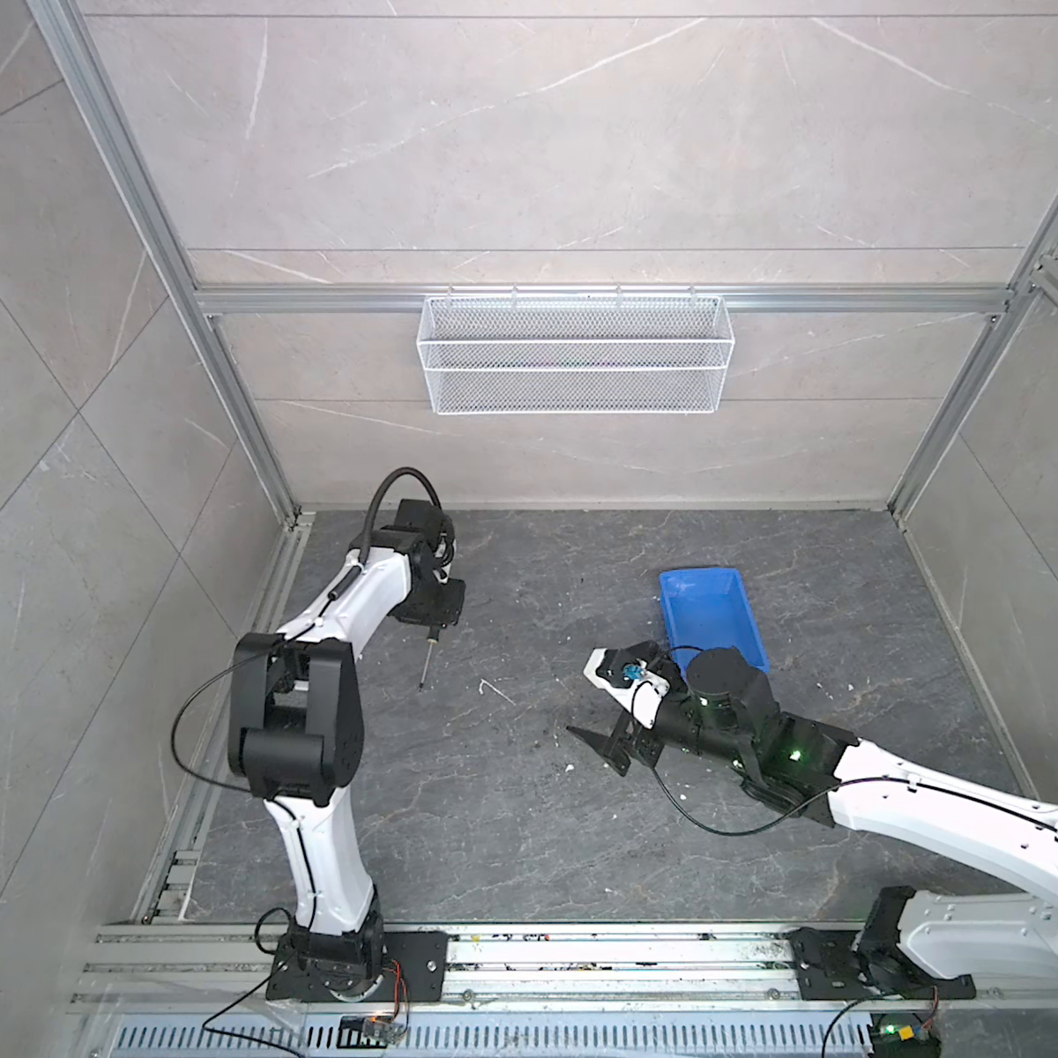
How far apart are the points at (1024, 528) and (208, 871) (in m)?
1.25
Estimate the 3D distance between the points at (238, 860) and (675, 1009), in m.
0.57
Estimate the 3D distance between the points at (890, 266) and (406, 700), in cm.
95.5
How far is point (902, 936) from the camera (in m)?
0.63
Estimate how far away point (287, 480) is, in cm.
121.8
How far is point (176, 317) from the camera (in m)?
0.93
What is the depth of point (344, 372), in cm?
105.0
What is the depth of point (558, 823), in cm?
85.9
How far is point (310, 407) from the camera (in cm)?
109.7
